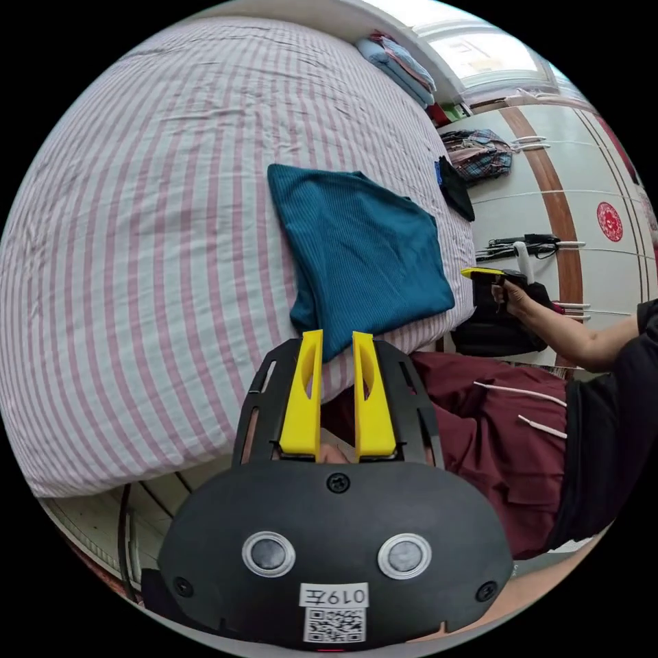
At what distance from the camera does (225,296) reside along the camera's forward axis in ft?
0.781

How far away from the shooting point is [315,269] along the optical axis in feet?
0.871

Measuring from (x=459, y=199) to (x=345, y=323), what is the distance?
1.017m

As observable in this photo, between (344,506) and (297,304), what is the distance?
274mm

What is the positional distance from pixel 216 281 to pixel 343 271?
21.0 cm

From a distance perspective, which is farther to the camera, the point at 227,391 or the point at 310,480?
the point at 227,391

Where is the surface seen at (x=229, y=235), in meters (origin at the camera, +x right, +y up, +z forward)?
(-0.150, 0.141, 0.232)

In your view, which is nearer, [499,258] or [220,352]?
[220,352]

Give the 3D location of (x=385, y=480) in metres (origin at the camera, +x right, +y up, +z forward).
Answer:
(0.016, -0.044, 0.047)

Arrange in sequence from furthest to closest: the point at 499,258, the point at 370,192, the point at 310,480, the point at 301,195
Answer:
1. the point at 499,258
2. the point at 370,192
3. the point at 301,195
4. the point at 310,480

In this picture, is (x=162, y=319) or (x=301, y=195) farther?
(x=301, y=195)

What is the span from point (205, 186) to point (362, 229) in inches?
11.92

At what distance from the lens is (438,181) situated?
677 mm

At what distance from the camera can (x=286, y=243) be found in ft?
0.935

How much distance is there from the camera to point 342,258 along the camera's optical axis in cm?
33.6

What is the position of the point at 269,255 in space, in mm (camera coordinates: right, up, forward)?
(-99, 119, 271)

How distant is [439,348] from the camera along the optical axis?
6.619ft

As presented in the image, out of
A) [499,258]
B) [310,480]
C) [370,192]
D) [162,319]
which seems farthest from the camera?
[499,258]

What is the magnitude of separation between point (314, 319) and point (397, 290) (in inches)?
8.99

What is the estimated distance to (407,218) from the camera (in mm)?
475

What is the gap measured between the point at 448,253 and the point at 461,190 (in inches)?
21.42

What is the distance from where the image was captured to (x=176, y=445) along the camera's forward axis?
0.188 meters

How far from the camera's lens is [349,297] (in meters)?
0.336
